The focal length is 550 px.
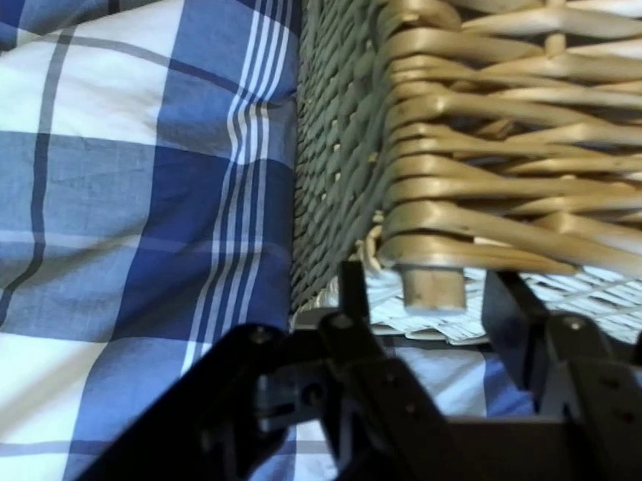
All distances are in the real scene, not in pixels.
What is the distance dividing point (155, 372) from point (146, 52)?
0.795ft

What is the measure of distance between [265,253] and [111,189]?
123 mm

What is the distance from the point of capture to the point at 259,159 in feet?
1.48

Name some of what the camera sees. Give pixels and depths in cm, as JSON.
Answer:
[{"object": "wooden stub", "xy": [433, 288], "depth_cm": 15.4}]

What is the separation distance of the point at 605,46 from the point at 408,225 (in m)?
0.09

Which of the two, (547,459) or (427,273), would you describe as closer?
(547,459)

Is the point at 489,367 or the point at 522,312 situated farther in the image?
the point at 489,367

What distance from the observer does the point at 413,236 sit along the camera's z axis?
15.6 cm

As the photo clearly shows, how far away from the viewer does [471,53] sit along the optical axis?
0.556ft

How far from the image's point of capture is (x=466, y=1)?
6.76 inches

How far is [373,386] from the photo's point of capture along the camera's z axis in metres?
0.10

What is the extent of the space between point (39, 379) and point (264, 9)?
34.8cm

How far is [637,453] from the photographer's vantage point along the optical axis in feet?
0.25

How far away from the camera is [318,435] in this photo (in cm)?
39.3

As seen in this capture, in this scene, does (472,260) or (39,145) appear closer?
(472,260)

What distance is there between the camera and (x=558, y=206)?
0.528ft

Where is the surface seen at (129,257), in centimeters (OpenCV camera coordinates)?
(-14.0, 1.3, 39.8)

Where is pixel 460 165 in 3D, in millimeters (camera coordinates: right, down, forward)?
(41, -22, 160)
